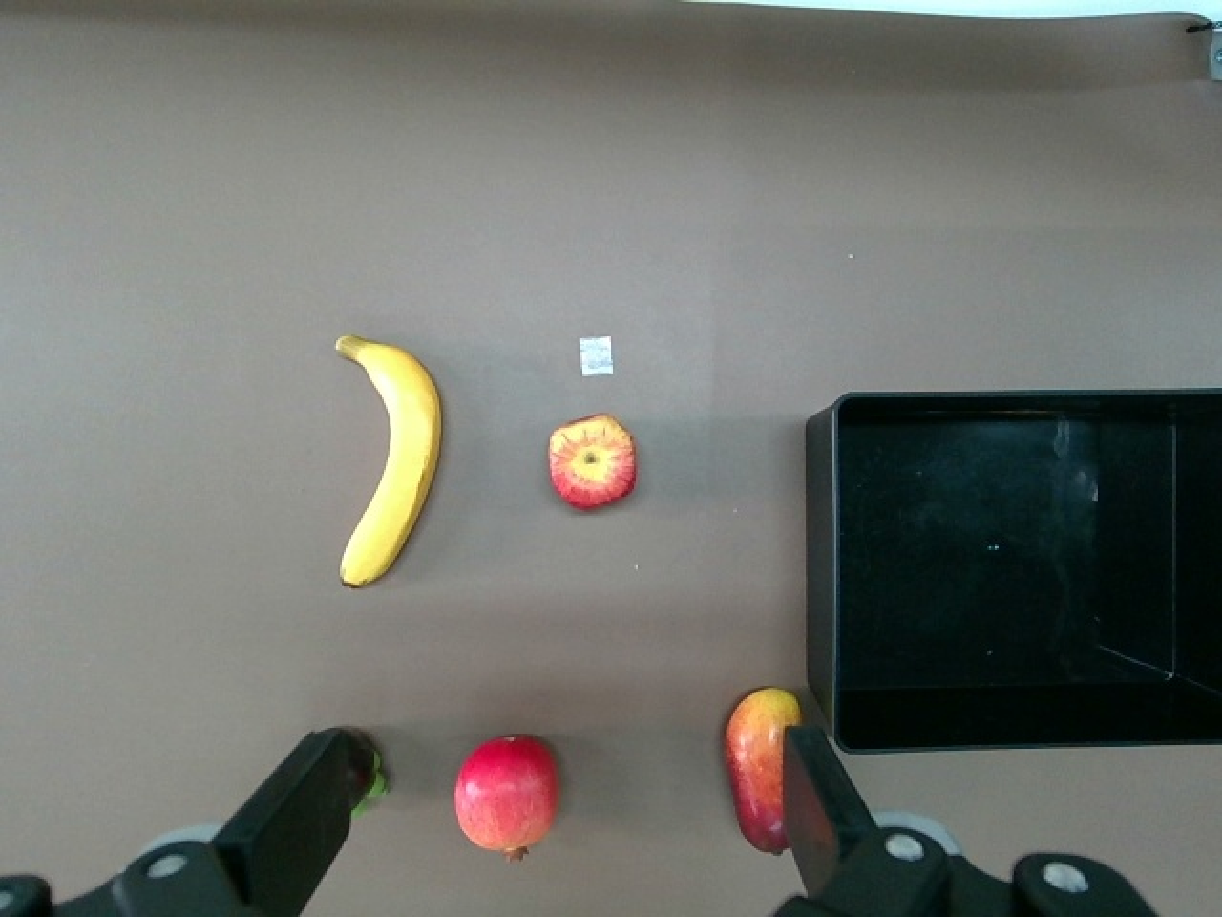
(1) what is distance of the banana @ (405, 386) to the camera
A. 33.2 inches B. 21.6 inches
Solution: B
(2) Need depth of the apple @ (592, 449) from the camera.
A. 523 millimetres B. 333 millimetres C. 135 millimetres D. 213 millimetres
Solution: A
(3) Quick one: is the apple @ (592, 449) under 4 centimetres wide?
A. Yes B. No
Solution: B
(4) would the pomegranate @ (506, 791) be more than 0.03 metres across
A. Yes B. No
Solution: A
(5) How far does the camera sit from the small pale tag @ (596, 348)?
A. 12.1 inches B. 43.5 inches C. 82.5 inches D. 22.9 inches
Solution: D
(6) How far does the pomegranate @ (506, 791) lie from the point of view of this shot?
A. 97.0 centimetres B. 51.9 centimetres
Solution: B
